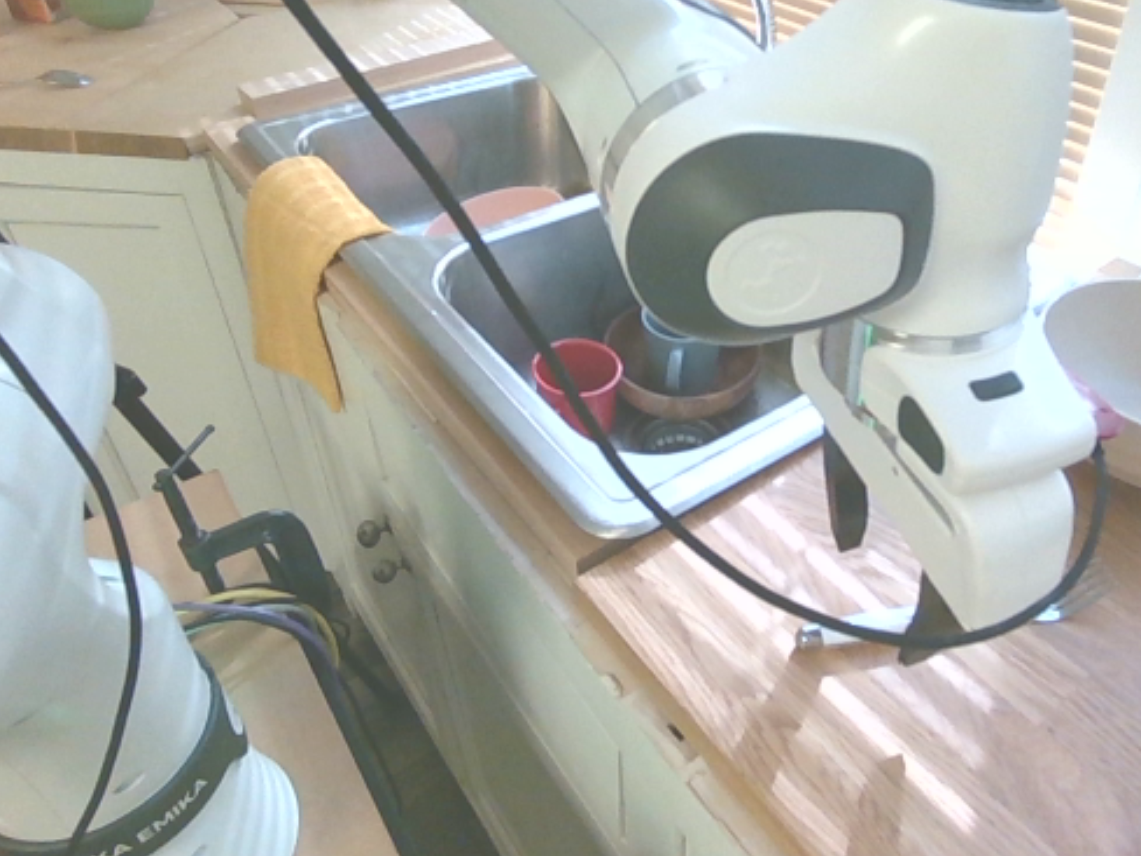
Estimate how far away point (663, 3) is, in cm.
38.7
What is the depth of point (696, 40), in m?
0.368
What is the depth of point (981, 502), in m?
0.358
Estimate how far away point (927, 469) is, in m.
0.376
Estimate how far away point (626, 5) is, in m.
0.380
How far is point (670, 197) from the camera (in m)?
0.305
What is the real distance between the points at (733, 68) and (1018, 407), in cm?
17.0
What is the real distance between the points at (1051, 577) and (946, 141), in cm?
18.6
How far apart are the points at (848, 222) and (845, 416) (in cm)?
19.0
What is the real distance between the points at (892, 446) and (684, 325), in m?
0.152
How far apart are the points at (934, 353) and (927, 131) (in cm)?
9.6
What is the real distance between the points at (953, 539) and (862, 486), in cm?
14.1
